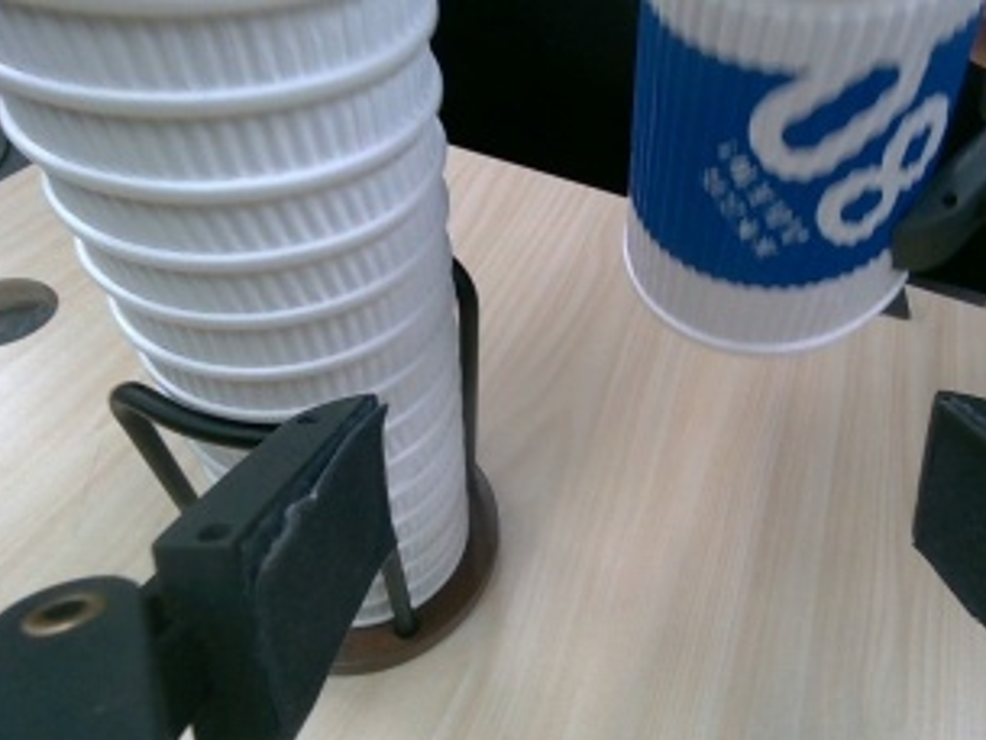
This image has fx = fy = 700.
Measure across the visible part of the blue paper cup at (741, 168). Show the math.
Actual size ≈ 6.1 cm
Edges: (633, 161), (927, 180)
Apparent size = √((927 - 633)² + (180 - 161)²) = 295 px
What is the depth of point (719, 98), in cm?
12.8
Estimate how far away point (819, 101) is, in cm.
12.2
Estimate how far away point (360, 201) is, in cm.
13.2
